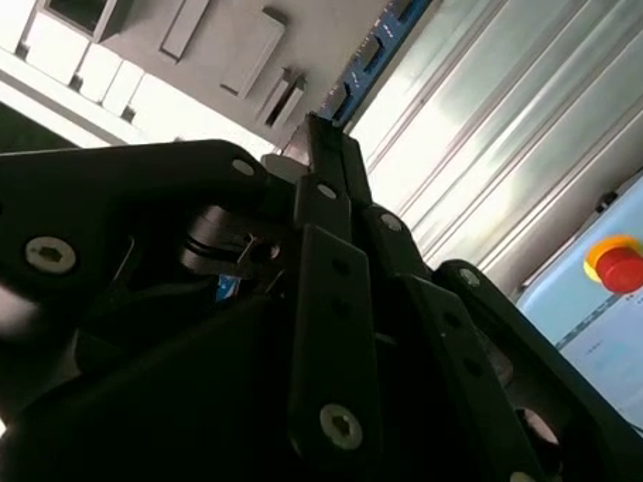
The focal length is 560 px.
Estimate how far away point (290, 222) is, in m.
0.110
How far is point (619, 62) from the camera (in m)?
0.347
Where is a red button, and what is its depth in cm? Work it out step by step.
Pixel: (621, 267)
Edges: (606, 253), (640, 287)
Size in the image = √((640 - 606)² + (287 - 253)²) = 48 px
True size ≈ 2.8 cm
Depth = focal length · true size / size in the image = 560 · 2.8 / 48 = 32.7 cm
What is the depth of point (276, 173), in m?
0.130
